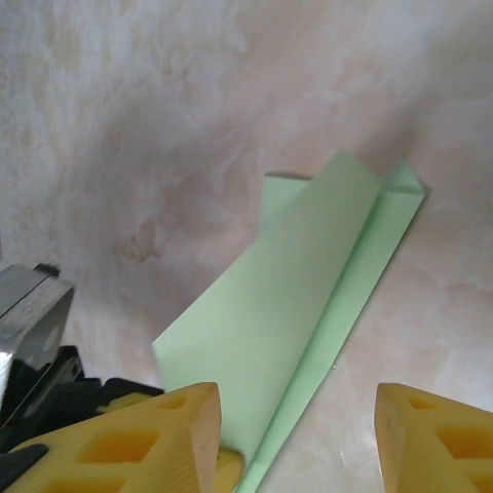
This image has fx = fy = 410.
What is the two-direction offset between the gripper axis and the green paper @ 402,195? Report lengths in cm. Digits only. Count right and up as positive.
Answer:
(+3.5, +3.0)
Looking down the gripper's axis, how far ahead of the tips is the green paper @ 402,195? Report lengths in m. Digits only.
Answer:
0.061
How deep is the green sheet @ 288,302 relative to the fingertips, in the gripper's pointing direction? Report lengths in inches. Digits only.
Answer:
2.1
